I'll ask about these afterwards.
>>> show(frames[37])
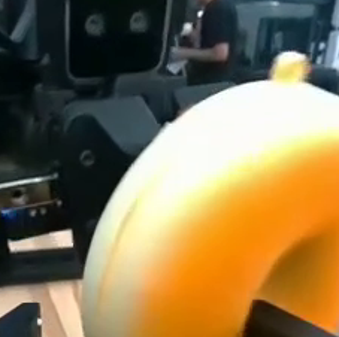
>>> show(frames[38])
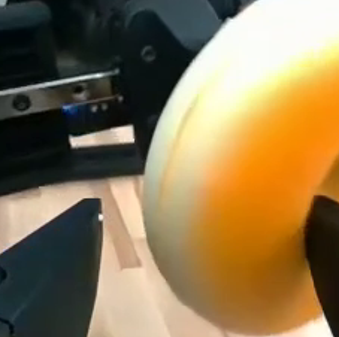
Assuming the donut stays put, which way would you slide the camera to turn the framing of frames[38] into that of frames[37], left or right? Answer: right
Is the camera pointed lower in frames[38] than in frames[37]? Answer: yes
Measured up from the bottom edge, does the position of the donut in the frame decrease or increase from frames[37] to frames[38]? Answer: increase
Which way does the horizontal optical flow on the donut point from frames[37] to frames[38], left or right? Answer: right
